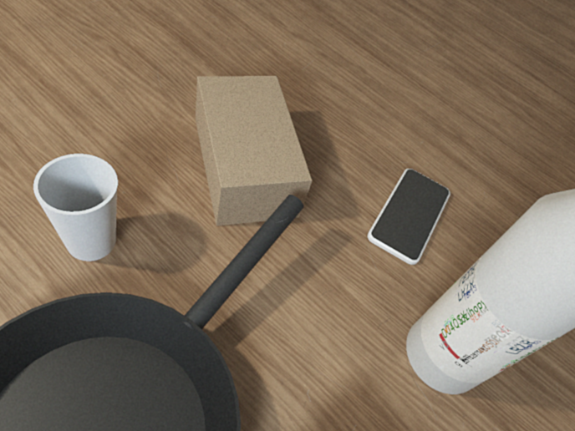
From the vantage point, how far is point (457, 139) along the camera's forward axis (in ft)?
2.437

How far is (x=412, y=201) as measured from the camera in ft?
2.107

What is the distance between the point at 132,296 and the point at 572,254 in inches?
14.29

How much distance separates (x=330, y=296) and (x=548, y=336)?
0.231 metres

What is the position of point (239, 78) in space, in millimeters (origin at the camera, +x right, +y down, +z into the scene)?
(-59, -171, 617)

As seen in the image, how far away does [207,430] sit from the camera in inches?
17.39

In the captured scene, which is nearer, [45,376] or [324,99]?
[45,376]

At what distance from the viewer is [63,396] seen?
1.443 feet

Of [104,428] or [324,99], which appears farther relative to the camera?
[324,99]

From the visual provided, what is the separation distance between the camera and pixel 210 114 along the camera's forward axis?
572mm

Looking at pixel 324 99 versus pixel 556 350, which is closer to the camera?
pixel 556 350

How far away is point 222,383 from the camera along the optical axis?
17.28 inches

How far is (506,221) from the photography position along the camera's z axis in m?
0.664

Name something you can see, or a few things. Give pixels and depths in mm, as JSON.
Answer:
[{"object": "phone", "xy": [409, 216], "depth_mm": 627}, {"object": "box", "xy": [248, 147], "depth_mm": 554}, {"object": "cup", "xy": [77, 194], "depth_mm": 507}]

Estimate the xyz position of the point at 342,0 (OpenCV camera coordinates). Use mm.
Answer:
(100, -392, 901)

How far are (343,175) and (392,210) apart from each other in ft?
0.262

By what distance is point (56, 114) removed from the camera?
0.625 meters

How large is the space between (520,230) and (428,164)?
0.353 m
